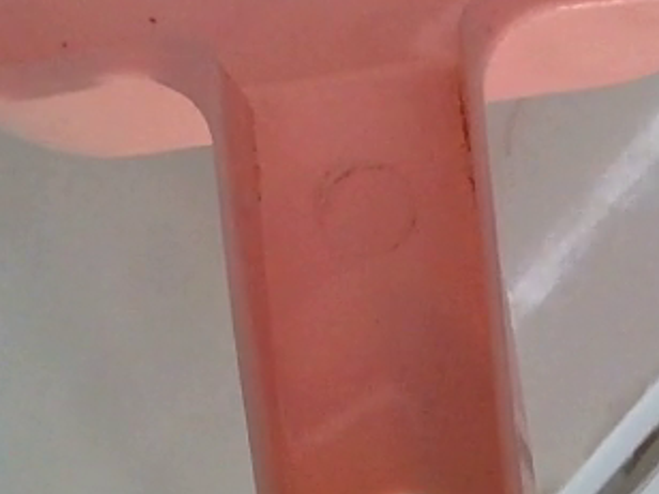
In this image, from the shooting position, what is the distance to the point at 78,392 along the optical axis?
0.650ft

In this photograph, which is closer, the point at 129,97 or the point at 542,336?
the point at 129,97

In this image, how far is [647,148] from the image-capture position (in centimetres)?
20.4

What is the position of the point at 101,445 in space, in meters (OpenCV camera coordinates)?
(-0.053, 0.047, 0.200)

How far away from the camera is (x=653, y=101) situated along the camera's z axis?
20.3cm

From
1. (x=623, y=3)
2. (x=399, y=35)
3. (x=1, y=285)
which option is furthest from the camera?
(x=1, y=285)

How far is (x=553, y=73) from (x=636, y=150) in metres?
0.120

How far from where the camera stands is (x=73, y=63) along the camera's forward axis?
8.7cm

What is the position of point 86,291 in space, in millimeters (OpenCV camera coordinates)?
(-54, 10, 196)

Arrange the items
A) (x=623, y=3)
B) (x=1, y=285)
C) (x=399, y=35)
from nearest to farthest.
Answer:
(x=623, y=3), (x=399, y=35), (x=1, y=285)

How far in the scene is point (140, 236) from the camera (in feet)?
0.641

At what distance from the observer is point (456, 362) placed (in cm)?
8.0

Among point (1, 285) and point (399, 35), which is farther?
point (1, 285)

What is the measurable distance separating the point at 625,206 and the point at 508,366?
5.65 inches

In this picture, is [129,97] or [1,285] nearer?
[129,97]

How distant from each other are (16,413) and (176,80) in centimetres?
13.7

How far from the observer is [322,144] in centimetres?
8.7

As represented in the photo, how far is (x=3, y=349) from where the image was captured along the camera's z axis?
7.69 inches

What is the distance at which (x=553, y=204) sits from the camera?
0.204 metres

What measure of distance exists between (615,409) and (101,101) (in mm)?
166

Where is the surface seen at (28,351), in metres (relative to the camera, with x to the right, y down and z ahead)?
(-0.067, 0.024, 0.196)

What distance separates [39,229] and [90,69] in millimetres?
115
